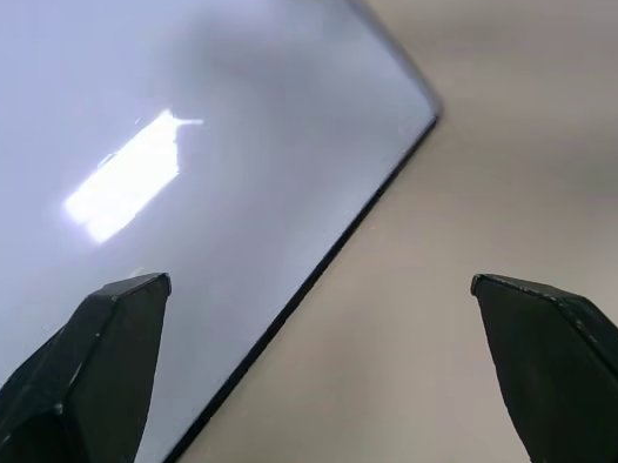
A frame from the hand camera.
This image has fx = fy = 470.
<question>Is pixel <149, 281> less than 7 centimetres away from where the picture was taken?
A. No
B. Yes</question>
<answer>A.</answer>
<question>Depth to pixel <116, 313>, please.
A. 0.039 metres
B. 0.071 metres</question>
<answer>B.</answer>
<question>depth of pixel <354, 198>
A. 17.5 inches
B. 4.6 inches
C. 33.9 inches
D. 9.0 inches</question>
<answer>D.</answer>
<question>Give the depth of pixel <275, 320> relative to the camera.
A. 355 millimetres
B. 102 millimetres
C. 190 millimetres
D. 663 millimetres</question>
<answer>C.</answer>
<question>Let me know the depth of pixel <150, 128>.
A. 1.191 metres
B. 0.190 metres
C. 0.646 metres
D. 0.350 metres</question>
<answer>B.</answer>
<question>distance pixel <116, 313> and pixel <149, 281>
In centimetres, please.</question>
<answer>1.9 centimetres.</answer>
